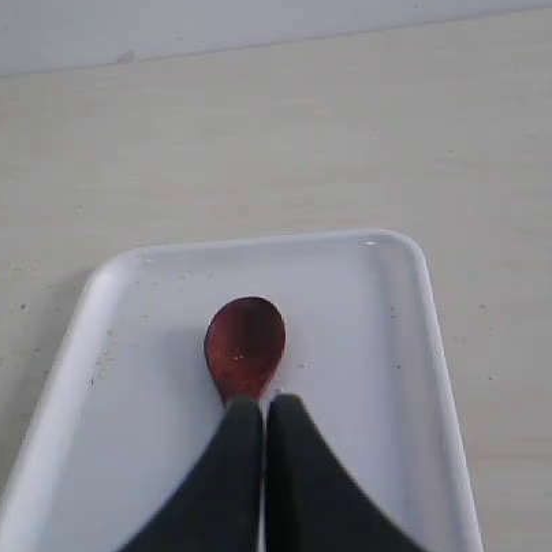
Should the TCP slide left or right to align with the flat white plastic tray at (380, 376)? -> right
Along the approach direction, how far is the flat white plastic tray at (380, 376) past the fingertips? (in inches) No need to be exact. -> 7 inches
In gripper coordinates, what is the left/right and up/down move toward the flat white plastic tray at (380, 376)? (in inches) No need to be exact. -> right 2 inches; down 4 inches
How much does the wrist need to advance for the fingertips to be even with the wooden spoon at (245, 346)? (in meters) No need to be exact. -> 0.20 meters
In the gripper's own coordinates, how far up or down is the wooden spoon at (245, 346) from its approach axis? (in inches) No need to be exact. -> down 3 inches
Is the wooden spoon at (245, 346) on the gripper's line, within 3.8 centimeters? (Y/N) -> N
